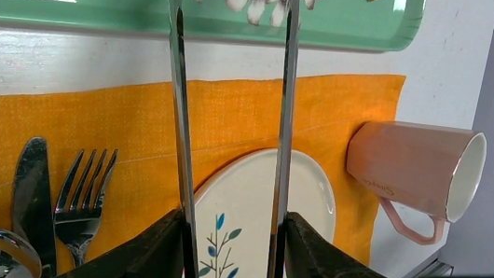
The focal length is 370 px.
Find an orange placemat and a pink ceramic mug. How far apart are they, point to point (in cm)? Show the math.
Orange placemat: pixel (234, 114), depth ≈ 25.7 cm
Pink ceramic mug: pixel (423, 167), depth ≈ 31.6 cm
Difference in the image plane ≈ 16.6 cm
Depth difference = 31.6 − 25.7 = 5.9 cm
Total distance = √(difference in the image plane² + depth difference²) = √(16.6² + 5.9²) = 17.6 cm
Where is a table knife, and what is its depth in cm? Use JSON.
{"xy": [32, 193], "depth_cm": 18.6}
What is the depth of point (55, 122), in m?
0.184
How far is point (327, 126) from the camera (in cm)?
34.0
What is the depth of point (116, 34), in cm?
19.7
